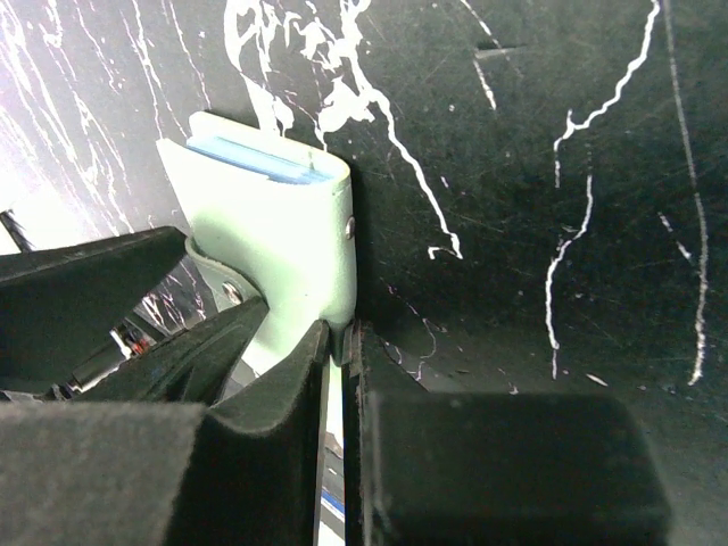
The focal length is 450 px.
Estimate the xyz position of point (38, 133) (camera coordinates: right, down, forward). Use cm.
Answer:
(-21.8, -9.6, 29.6)

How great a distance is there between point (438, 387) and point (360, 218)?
62mm

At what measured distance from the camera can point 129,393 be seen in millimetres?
110

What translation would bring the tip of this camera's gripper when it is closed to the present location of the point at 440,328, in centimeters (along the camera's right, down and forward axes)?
(3.0, -0.2, -1.8)

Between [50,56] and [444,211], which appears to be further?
[50,56]

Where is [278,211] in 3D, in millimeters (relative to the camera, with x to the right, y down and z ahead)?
(-24, -18, 124)

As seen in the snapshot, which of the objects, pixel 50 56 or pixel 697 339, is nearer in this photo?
pixel 697 339

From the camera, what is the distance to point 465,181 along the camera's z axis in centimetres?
10.0

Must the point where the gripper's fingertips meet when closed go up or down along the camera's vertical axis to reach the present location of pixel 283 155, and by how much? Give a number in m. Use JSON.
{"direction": "up", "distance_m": 0.053}

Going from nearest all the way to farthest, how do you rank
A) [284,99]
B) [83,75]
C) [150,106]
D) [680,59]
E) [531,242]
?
[680,59] → [531,242] → [284,99] → [150,106] → [83,75]

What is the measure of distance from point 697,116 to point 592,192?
0.065 feet

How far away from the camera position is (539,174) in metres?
0.088

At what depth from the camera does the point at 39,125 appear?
0.933 feet

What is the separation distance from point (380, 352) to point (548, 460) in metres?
0.079

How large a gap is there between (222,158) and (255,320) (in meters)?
0.055

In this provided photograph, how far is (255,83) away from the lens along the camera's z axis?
12.8cm

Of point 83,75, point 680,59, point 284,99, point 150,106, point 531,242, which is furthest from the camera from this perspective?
point 83,75

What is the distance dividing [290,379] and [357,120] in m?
0.064

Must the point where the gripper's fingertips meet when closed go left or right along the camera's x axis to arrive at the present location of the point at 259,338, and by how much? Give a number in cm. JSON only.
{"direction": "left", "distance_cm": 3.5}

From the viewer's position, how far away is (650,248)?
0.267 ft

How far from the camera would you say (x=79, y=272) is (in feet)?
0.462

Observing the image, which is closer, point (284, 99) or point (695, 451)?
point (695, 451)

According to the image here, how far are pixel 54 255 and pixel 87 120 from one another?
0.123 metres

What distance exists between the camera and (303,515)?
7.2 centimetres

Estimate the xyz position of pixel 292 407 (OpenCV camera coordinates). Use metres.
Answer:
(-0.012, 0.021, 0.072)

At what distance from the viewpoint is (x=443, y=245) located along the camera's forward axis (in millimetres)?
114

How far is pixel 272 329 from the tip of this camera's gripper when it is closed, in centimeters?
3.4
